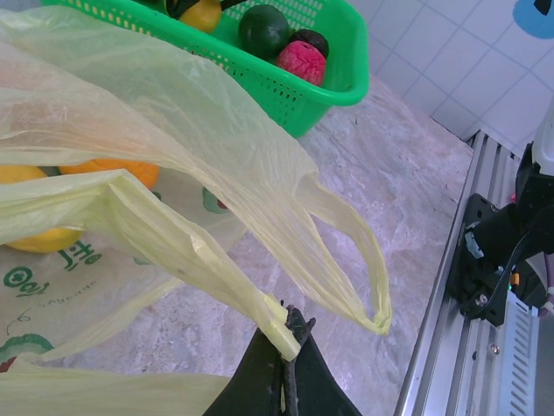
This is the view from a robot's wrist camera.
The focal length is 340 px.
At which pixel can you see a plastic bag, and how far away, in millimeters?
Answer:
(172, 113), 270 mm
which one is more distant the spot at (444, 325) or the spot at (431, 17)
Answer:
the spot at (431, 17)
